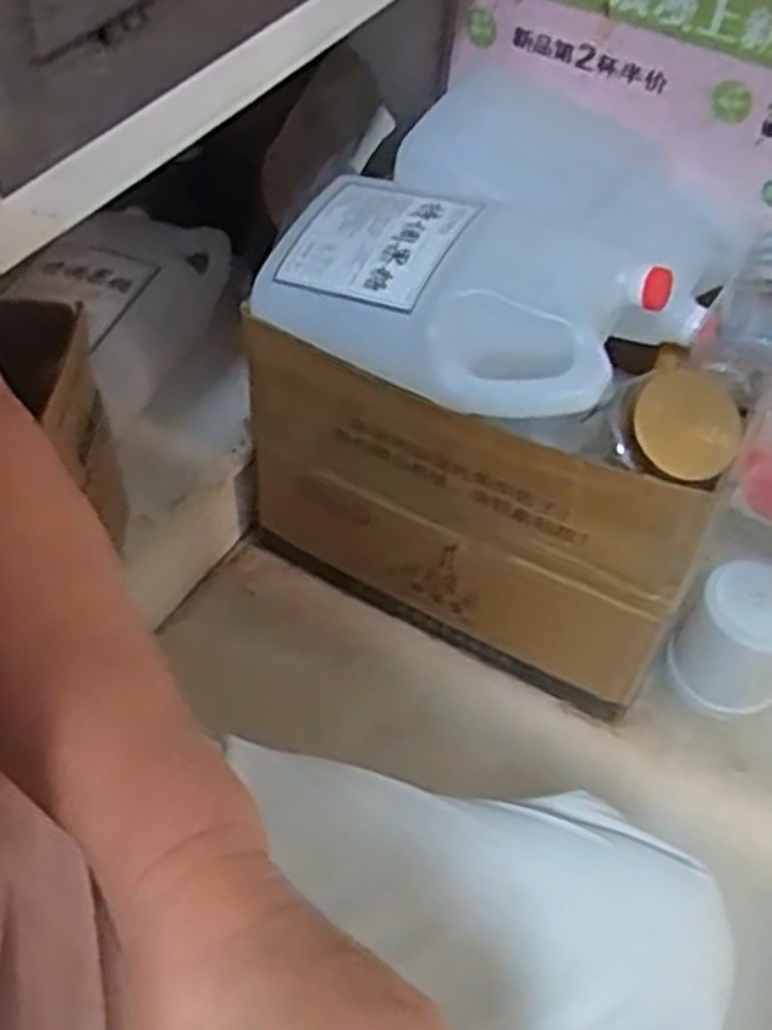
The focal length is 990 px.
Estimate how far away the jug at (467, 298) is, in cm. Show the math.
Endpoints: (324, 191), (685, 336)
Real size ≈ 32.5 cm
Size in pixels = √((685 - 324)² + (336 - 191)²) = 389 px
Depth = focal length · real size / size in pixels = 990 · 32.5 / 389 = 82.7 cm
